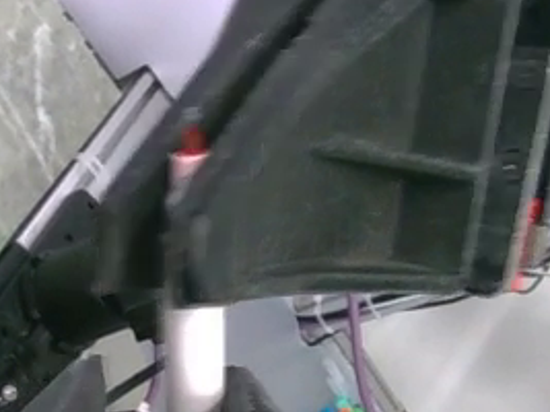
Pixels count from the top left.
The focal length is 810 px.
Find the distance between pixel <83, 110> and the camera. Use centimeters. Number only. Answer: 64.2
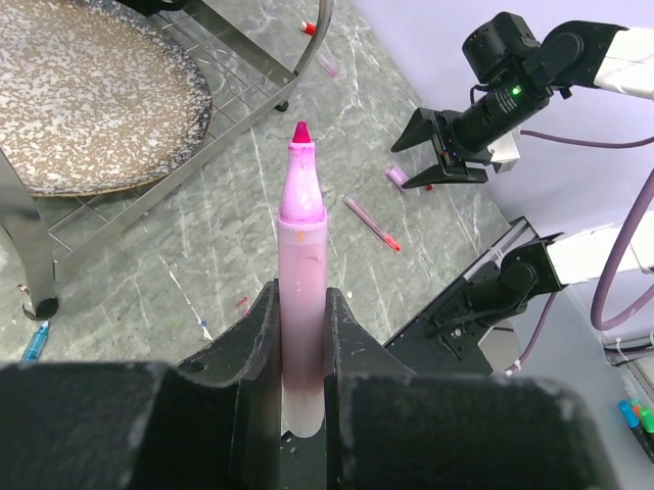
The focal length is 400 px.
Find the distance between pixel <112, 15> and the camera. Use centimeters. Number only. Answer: 42.5
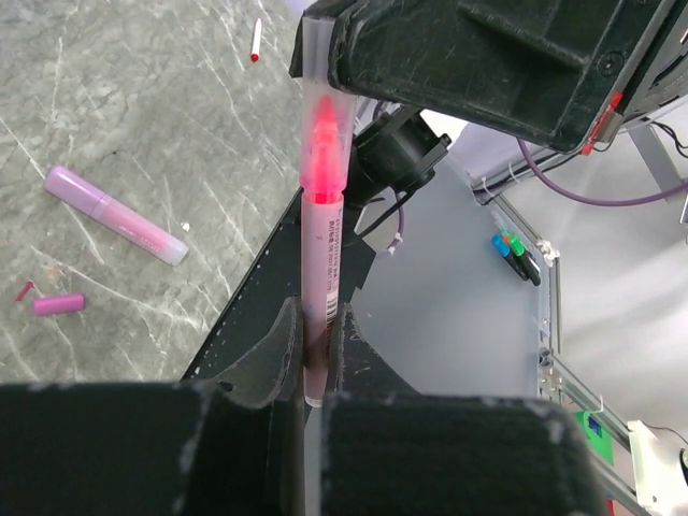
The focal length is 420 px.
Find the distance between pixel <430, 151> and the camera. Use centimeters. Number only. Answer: 44.1
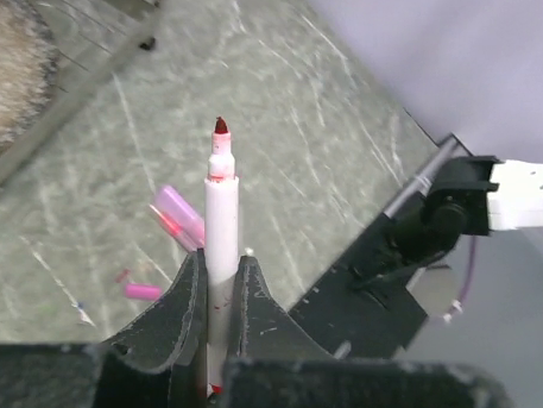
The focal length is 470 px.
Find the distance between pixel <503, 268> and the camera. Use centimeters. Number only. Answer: 69.8
